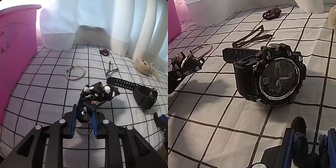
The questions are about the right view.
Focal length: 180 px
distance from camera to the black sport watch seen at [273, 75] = 15.2 cm
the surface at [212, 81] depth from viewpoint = 23.4 cm
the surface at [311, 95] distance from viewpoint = 16.5 cm
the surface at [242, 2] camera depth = 42.9 cm
